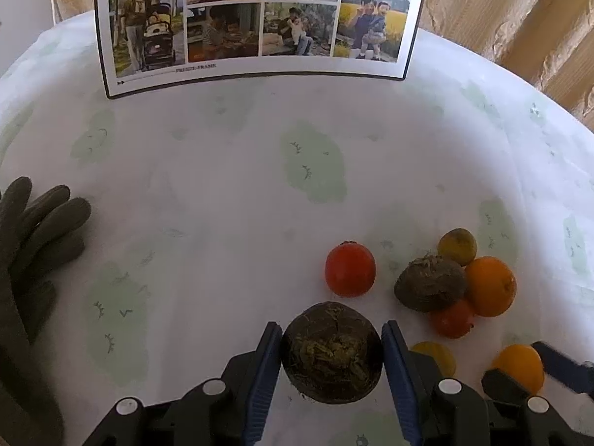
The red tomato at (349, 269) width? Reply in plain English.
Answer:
The red tomato at (349, 269) is roughly 0.028 meters across.
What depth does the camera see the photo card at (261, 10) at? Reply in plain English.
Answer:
The photo card at (261, 10) has a depth from the camera of 0.186 meters.
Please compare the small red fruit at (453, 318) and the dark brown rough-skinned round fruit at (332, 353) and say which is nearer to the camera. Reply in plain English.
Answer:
From the camera's viewpoint, the closer of the small red fruit at (453, 318) and the dark brown rough-skinned round fruit at (332, 353) is the dark brown rough-skinned round fruit.
